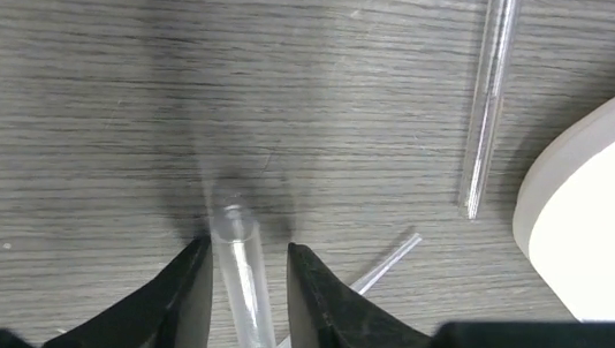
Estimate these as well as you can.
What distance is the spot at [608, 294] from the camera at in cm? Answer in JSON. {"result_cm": 21.2}
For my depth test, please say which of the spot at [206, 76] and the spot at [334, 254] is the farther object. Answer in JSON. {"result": "spot at [334, 254]"}
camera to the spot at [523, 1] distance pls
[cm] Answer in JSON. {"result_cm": 12.3}
